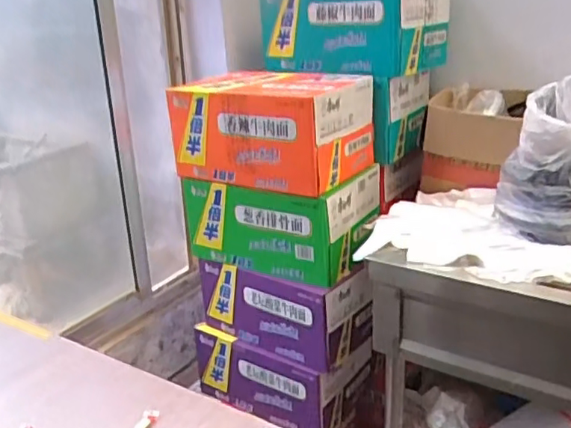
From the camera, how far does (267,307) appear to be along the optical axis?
145.1cm

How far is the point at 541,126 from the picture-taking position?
3.571ft

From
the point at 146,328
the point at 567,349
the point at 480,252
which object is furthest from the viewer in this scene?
the point at 146,328

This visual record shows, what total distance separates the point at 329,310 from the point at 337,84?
0.52 metres

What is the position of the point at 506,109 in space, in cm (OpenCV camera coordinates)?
(56.3, -26.6, 148.3)

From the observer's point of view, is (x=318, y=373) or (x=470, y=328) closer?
(x=470, y=328)

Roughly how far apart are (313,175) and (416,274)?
302 mm

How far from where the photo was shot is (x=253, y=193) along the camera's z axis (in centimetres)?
136.5

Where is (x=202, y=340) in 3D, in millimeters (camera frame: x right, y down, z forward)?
(-228, 348, 1608)

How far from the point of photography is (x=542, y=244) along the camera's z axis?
3.809ft

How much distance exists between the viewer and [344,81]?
129.7 cm

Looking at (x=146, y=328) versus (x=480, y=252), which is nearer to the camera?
(x=480, y=252)

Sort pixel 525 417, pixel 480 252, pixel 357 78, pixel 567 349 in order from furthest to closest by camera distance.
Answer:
pixel 525 417 → pixel 357 78 → pixel 480 252 → pixel 567 349

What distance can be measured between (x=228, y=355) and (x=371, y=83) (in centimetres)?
80.7

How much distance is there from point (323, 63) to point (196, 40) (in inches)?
14.50

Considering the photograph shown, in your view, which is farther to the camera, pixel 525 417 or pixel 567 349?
pixel 525 417

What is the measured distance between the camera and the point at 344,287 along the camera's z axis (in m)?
1.38

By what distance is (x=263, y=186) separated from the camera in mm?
1336

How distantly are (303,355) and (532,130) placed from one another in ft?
2.41

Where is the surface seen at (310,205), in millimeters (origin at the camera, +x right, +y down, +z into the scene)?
(56, -19, 1295)

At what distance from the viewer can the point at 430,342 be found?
3.930ft

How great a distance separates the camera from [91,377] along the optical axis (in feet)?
2.99

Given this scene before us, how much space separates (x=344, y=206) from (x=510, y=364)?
18.65 inches
